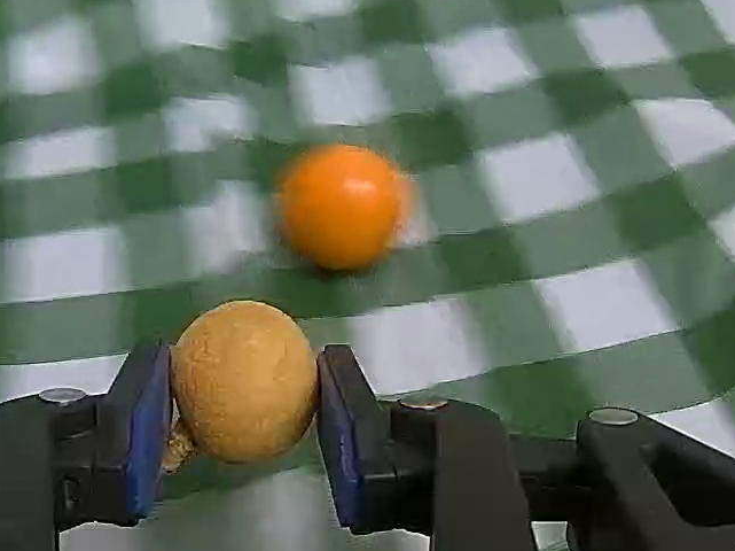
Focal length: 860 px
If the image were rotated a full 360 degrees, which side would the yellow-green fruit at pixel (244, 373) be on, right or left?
left
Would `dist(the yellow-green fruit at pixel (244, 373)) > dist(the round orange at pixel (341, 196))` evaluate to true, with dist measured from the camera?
no
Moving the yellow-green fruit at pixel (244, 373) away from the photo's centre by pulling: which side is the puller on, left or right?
left
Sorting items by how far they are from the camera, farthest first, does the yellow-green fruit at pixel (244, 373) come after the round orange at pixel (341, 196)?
yes
